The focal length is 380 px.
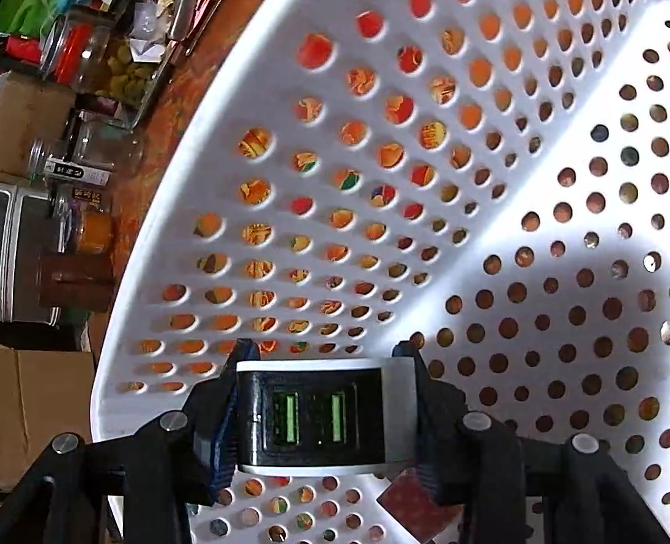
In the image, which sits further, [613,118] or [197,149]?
[613,118]

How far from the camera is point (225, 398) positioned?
0.297 ft

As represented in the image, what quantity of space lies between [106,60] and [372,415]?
545 mm

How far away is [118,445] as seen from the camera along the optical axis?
74 millimetres

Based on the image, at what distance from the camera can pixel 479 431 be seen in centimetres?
7.6

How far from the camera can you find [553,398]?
14.4 centimetres

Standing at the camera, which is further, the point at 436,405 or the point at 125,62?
the point at 125,62

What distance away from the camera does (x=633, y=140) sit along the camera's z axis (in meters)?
0.118

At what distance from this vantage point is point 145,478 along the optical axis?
6.0cm

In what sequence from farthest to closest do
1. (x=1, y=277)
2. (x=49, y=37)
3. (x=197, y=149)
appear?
(x=1, y=277) → (x=49, y=37) → (x=197, y=149)

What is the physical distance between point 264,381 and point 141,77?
1.699ft

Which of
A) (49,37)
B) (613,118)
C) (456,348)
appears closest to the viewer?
(613,118)

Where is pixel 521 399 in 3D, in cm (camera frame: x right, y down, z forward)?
(8.7, 6.1, 15.4)

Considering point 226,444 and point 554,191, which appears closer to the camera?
point 226,444

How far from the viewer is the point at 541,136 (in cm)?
13.7

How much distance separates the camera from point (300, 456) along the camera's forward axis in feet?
0.285

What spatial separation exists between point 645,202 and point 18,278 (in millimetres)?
791

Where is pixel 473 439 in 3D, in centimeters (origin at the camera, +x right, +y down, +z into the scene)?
(3.1, 3.8, 7.5)

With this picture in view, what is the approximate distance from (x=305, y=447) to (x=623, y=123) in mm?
177

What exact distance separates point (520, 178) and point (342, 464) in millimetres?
132

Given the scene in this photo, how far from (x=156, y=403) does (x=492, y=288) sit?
15.3 centimetres

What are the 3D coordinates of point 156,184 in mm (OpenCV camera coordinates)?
(-219, -106, 419)

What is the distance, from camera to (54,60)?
0.356 metres
